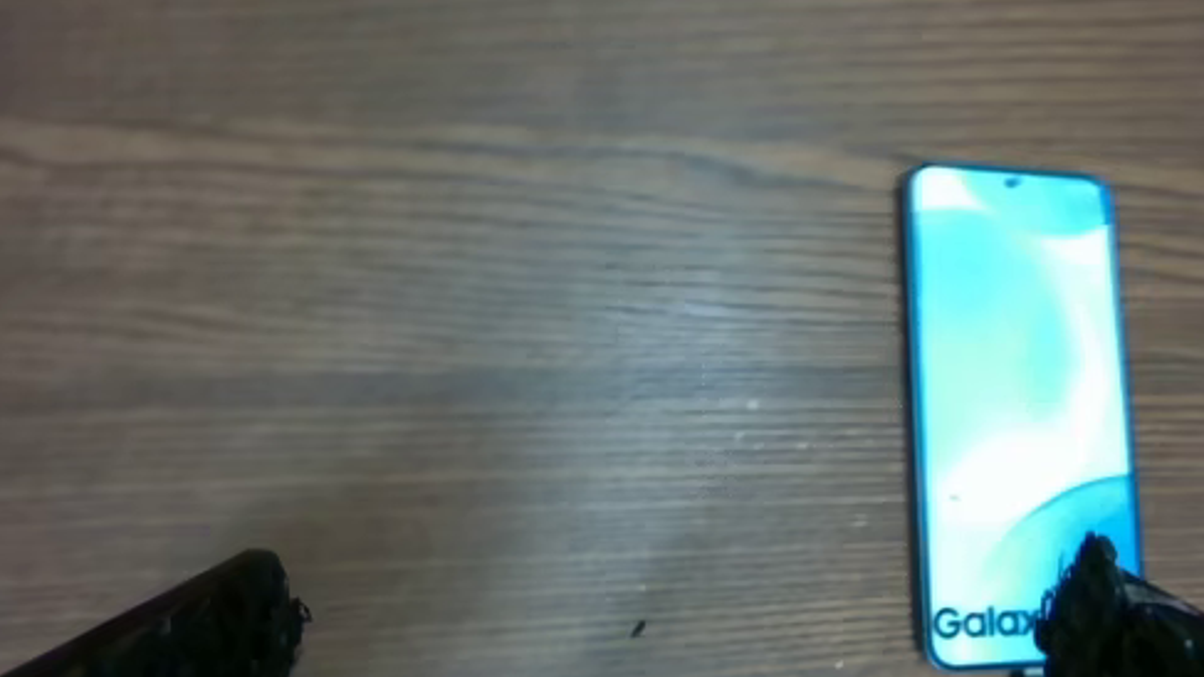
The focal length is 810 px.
the phone at [1012, 243] longest dimension = 6.1in
